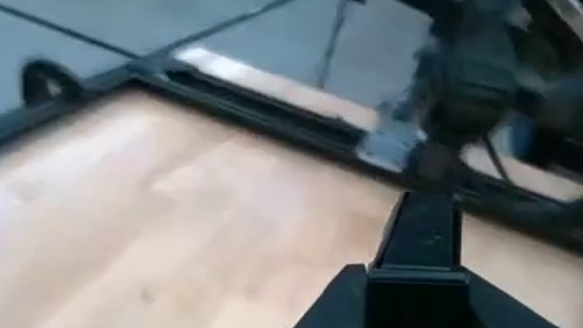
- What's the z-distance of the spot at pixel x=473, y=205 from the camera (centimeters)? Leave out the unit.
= 54.6
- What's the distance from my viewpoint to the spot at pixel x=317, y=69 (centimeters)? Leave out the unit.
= 305.1
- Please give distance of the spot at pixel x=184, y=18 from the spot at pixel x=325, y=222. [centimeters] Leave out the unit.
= 302.0
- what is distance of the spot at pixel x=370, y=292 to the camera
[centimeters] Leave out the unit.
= 8.5
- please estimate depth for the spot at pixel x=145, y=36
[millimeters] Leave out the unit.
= 2967
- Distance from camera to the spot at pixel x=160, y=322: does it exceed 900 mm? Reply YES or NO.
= NO.
